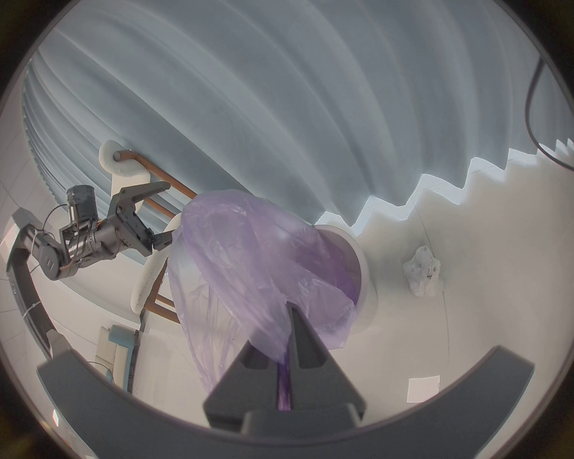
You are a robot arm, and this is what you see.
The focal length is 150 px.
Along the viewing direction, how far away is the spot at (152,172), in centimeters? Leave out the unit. 40.3
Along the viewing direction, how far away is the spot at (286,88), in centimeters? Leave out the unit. 24.5
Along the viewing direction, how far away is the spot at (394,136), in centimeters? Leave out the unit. 25.1
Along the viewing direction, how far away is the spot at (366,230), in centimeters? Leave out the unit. 48.8
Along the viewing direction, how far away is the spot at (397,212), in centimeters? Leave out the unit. 44.1
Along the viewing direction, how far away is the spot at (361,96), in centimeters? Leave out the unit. 21.1
